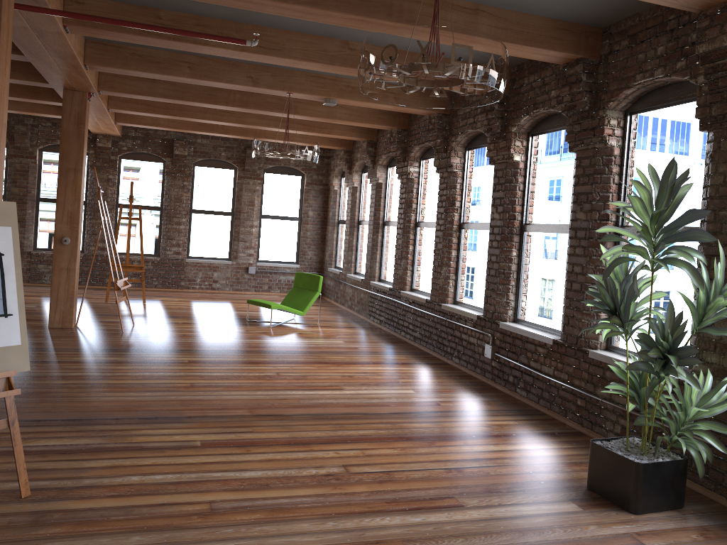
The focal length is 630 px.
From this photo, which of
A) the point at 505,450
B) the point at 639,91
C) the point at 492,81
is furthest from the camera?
the point at 639,91

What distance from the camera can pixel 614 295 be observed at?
3.87 m

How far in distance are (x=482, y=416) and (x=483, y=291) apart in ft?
7.07

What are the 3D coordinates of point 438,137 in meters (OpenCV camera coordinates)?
(0.96, -1.36, 8.07)

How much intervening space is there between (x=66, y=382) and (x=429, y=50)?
14.8 ft

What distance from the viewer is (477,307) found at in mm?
7488

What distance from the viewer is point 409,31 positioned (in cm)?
305

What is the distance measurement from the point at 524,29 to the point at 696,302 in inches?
98.6

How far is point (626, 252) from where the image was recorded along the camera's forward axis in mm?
3863

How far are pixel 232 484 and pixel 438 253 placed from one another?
16.6 feet

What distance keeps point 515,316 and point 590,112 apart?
7.64 ft

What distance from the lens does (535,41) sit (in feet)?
16.7

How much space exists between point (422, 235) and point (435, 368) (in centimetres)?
245

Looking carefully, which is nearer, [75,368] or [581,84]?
[581,84]

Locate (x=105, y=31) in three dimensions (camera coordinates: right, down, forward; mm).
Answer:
(-2261, -1857, 5509)

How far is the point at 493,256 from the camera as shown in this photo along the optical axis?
6.86 m

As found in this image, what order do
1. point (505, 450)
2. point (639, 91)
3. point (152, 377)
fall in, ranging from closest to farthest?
point (505, 450) → point (639, 91) → point (152, 377)

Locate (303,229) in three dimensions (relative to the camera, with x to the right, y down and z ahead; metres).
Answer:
(-1.34, -0.31, 14.05)

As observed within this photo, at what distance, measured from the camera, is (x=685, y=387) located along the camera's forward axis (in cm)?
377

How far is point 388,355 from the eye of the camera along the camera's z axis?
795cm

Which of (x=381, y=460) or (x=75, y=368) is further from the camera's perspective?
(x=75, y=368)

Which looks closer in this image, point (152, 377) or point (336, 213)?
point (152, 377)

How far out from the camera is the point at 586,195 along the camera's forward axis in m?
5.42
